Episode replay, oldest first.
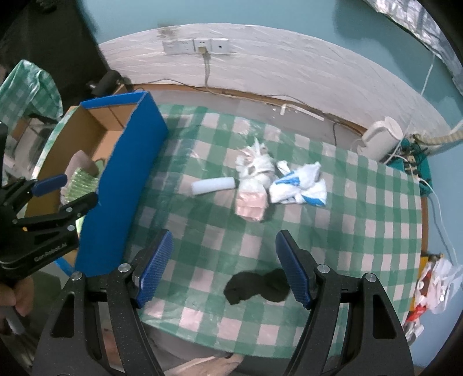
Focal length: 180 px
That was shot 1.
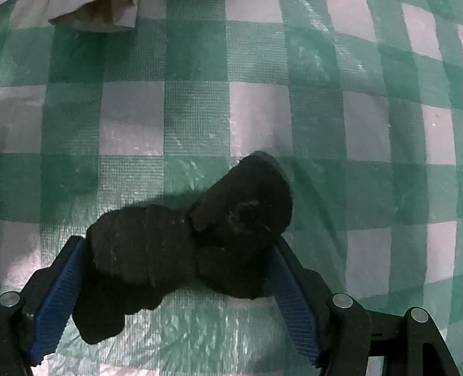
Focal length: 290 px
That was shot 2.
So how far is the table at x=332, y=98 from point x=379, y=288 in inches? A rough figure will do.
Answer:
3 in
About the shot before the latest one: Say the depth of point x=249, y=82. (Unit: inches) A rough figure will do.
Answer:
30 in
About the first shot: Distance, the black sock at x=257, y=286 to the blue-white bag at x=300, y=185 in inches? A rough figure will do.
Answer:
6 in
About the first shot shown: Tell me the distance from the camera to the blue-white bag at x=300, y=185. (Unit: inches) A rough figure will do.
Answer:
10 in
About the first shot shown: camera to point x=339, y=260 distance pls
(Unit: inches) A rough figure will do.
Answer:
10 in
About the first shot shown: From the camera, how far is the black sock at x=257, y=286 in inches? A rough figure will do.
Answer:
9 in
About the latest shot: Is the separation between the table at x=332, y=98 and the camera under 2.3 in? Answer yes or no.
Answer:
no
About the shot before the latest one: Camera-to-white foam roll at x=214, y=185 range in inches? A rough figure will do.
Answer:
11 in
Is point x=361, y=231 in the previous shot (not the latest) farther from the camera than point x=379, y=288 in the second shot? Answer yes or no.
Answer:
yes
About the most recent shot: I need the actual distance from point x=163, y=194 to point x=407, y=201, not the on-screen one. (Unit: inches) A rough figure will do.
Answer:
4 in
